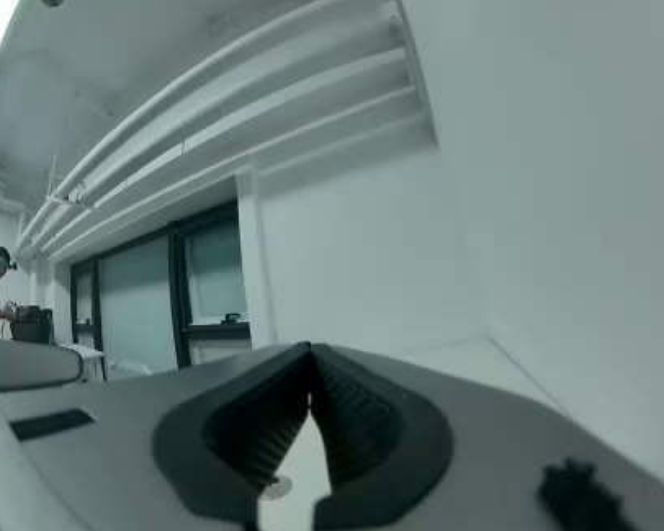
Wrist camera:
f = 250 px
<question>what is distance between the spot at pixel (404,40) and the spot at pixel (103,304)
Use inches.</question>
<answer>around 144.6 inches</answer>
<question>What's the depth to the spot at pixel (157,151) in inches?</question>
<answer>around 45.7 inches</answer>
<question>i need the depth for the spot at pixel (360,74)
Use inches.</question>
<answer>around 38.5 inches</answer>
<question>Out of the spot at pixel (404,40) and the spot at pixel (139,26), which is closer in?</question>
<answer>the spot at pixel (404,40)</answer>
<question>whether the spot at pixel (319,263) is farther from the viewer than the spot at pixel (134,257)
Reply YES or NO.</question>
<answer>NO</answer>
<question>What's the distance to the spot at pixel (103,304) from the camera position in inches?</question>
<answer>around 89.0 inches</answer>
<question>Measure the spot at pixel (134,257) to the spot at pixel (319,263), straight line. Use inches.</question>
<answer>around 84.5 inches</answer>
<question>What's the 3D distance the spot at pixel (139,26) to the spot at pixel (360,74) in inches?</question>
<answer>around 87.0 inches</answer>
